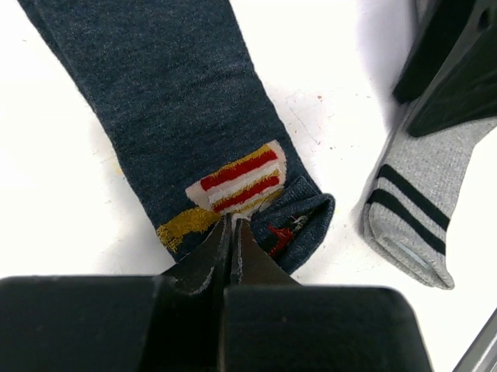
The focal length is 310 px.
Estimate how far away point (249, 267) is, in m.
0.09
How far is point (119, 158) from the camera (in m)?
0.13
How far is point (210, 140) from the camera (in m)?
0.14
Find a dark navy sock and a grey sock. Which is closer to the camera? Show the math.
Dark navy sock: pixel (161, 69), depth ≈ 13.6 cm
Grey sock: pixel (413, 199), depth ≈ 20.7 cm
Comparison: 13.6 < 20.7
Closer: dark navy sock
